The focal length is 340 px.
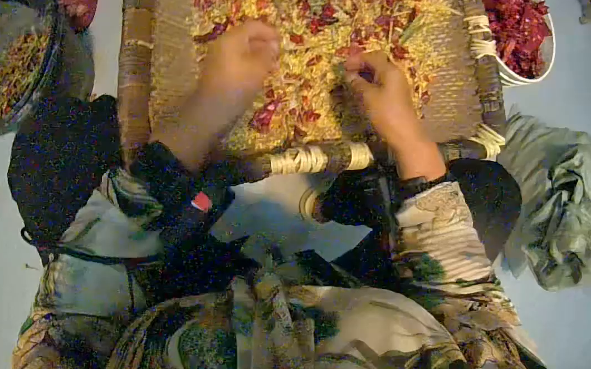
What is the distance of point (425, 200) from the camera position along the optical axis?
348mm

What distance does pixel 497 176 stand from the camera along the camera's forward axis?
443 millimetres

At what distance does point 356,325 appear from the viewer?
0.715 feet

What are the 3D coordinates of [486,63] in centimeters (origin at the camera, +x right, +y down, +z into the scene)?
(30.5, -20.3, 47.3)

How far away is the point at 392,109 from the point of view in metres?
0.372

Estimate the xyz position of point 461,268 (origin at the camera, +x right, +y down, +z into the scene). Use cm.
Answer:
(17.2, 9.0, 32.2)

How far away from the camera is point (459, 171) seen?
0.457 metres

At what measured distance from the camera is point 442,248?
1.087 feet

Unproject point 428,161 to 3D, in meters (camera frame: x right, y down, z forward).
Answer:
(0.145, -0.026, 0.355)

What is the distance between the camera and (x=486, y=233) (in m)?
0.427

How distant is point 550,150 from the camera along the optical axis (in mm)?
749

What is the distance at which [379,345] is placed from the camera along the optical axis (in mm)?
201
